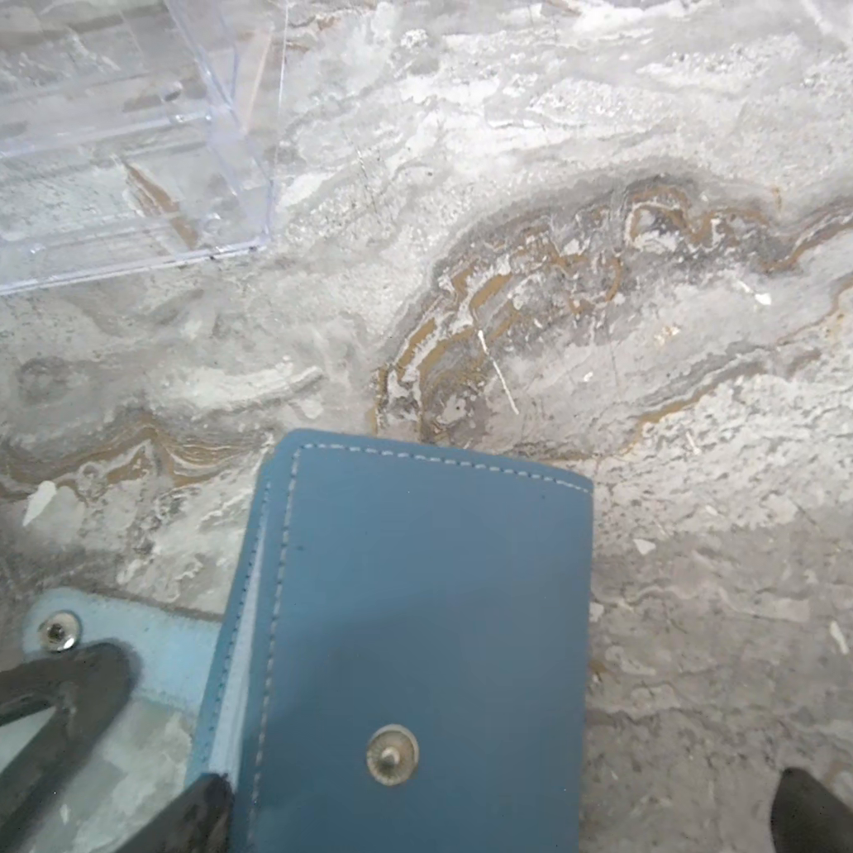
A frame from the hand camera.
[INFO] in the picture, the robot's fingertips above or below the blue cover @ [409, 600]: below
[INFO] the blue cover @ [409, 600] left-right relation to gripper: left
